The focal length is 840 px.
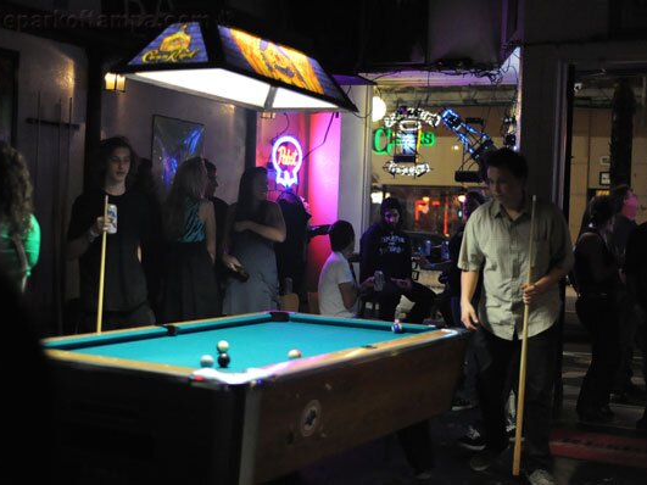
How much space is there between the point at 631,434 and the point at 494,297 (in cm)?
166

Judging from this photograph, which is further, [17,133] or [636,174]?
[636,174]

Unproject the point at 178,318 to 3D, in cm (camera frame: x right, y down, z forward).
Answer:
(-103, 54, 596)

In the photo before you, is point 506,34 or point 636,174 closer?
point 506,34

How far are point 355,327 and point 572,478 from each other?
1.46 meters

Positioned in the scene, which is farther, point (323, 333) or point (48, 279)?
point (48, 279)

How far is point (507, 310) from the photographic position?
15.6 ft

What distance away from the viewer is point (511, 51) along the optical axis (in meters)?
7.47

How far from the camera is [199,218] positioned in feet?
19.4

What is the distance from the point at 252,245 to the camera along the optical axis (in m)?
6.42

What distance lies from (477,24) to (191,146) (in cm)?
311

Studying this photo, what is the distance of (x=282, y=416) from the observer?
2978 millimetres

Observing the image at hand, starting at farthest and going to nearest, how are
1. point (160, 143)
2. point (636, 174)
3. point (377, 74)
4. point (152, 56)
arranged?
1. point (636, 174)
2. point (377, 74)
3. point (160, 143)
4. point (152, 56)

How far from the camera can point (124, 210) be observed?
5.37 metres

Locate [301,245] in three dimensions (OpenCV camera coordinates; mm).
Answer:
(-205, 29, 7869)

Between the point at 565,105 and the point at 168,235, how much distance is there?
2.90m

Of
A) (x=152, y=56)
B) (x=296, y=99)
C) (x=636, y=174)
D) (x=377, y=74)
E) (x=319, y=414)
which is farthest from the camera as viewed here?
(x=636, y=174)

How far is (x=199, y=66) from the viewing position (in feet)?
13.1

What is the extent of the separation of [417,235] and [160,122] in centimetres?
978

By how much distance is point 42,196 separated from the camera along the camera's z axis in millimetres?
6185

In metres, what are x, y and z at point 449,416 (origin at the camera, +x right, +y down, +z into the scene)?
(0.91, 1.26, 6.13)

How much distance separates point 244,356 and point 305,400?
1.95 ft

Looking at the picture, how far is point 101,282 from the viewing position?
4302 millimetres
